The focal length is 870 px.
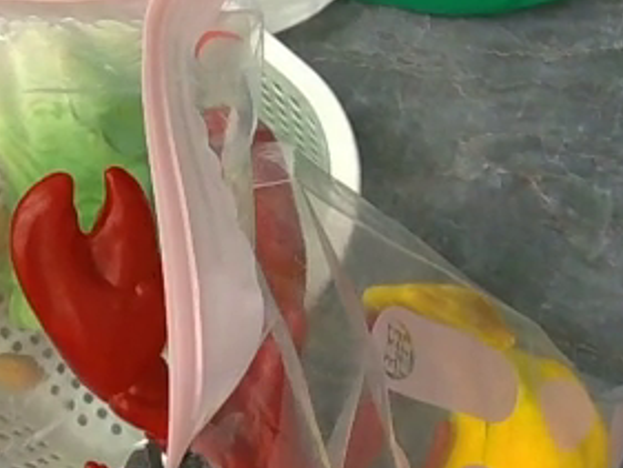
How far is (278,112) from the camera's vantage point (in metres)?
0.42

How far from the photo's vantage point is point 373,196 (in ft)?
1.45

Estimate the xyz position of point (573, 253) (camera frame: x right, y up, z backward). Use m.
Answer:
(0.116, -0.010, -0.413)

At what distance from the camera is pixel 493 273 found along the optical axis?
1.375 feet

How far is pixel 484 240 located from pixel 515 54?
0.09 meters

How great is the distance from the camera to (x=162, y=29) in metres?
0.15

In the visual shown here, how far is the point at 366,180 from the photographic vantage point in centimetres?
44.6

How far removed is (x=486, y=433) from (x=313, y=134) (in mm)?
154

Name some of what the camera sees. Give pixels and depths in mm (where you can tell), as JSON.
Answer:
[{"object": "red lobster", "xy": [98, 296]}, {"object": "pale pink zipper", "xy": [182, 196], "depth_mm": 136}, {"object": "zip-top bag", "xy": [375, 262]}]

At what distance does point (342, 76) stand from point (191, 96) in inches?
12.50

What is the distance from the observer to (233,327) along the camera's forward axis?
0.455ft

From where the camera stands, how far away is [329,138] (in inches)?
14.27

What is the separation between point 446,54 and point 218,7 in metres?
0.30

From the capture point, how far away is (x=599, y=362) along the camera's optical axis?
15.68 inches

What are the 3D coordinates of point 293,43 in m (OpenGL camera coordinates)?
(-0.011, 0.098, -0.475)
